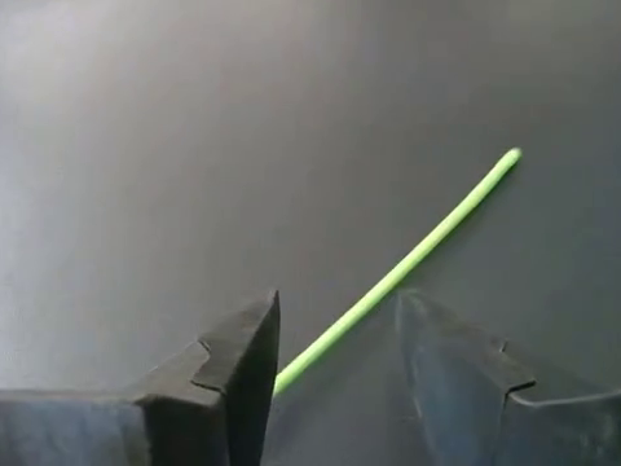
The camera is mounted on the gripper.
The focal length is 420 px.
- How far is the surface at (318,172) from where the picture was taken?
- 18.2 cm
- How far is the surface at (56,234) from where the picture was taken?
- 18.9 cm
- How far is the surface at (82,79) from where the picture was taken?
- 24.2 cm
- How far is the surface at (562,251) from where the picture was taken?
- 14.8 cm
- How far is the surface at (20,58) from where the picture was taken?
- 26.2 cm
